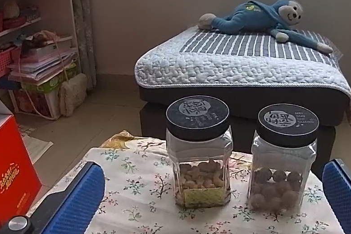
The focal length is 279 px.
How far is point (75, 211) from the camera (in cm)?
8.6
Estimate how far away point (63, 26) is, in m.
1.233
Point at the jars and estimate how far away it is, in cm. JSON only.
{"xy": [198, 155], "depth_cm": 38.5}
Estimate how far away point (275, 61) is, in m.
0.694
